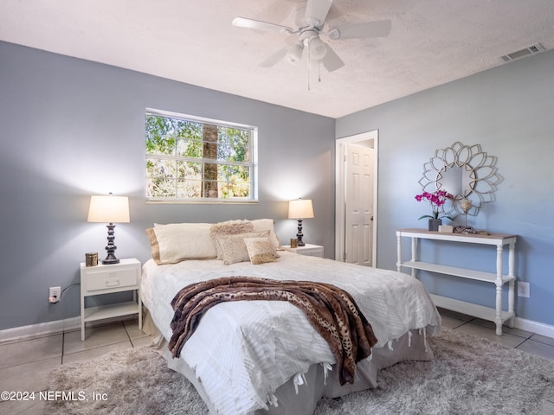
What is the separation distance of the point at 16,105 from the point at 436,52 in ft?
12.5

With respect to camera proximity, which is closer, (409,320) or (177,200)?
(409,320)

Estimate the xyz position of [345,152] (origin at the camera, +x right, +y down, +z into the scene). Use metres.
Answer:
(1.11, -0.88, 4.80)

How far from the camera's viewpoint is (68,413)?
1.63 meters

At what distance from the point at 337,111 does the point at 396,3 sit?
245 centimetres

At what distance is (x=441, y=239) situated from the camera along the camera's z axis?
3.45 meters

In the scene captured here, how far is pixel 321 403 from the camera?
68.0 inches

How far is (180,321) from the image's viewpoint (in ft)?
5.95

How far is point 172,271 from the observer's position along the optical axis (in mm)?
2490

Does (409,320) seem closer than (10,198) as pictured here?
Yes

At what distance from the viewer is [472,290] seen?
327 centimetres

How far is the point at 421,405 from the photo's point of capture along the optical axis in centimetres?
172

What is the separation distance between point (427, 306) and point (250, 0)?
249 cm

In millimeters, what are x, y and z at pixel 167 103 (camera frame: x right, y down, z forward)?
(-1229, -1171, 3348)

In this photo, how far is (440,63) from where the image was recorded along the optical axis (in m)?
2.96

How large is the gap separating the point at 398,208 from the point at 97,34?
148 inches

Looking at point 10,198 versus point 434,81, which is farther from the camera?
point 434,81

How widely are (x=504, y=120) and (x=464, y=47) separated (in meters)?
0.92

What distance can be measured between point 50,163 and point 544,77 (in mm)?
4638

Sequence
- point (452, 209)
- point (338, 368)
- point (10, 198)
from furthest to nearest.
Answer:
point (452, 209)
point (10, 198)
point (338, 368)

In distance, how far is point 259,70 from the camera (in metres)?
3.12

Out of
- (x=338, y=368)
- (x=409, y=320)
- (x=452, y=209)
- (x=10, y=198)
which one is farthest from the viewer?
(x=452, y=209)

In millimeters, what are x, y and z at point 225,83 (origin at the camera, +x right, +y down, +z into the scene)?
(-597, -1439, 3455)
